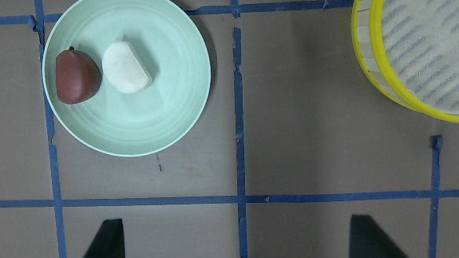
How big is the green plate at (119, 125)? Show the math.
Real size ≈ 19.9 cm
Opposite edges: (66, 11), (186, 132)
Size in pixels = √((186 - 66)² + (132 - 11)²) = 170 px
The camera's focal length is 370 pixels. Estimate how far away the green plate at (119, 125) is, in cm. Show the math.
Distance from the camera = focal length · real size / size in pixels = 370 · 19.9 / 170 = 43.3 cm
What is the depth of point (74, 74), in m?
0.424
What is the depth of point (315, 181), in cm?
47.0
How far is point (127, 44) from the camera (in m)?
0.434
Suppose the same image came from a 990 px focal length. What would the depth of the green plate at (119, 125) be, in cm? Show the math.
Distance from the camera = focal length · real size / size in pixels = 990 · 19.9 / 170 = 115.9 cm
